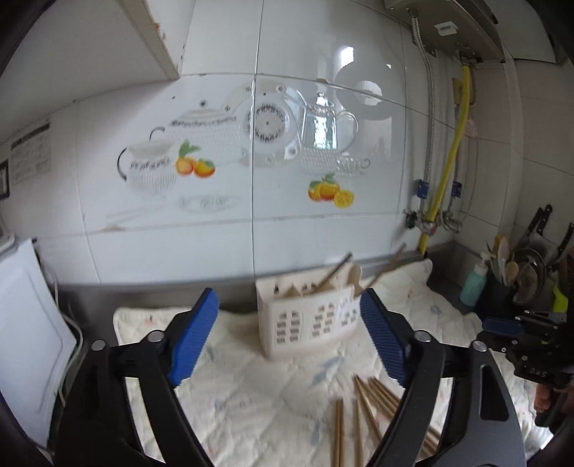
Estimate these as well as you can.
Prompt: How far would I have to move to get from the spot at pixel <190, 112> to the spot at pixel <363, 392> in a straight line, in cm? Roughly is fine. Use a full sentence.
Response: The actual distance between the spot at pixel <190, 112> and the spot at pixel <363, 392> is close to 52 centimetres.

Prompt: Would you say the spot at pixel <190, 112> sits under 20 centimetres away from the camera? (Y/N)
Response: N

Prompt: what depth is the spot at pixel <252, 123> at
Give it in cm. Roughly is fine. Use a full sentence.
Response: The range from the camera to the spot at pixel <252, 123> is 32 centimetres.

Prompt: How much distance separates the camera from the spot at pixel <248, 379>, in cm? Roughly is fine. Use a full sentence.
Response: In camera coordinates, the spot at pixel <248, 379> has a depth of 30 centimetres.

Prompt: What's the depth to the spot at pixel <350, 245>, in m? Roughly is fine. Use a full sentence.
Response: The spot at pixel <350, 245> lies at roughly 0.46 metres from the camera.

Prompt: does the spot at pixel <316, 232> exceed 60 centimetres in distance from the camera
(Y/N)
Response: N

